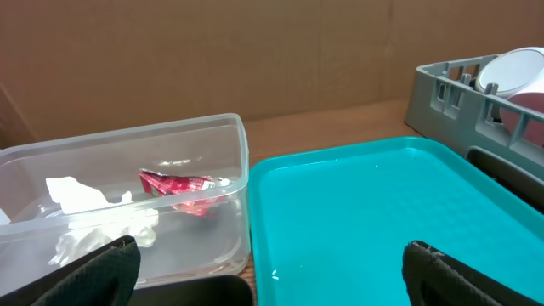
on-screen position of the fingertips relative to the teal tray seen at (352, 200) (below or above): below
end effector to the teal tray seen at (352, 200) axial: 22.7 cm
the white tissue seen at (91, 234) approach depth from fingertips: 14.9 cm
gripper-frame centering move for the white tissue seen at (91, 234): left: 18.9 cm, down: 12.9 cm
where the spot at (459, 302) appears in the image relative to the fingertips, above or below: below
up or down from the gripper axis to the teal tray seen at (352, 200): down
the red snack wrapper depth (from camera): 36.3 cm
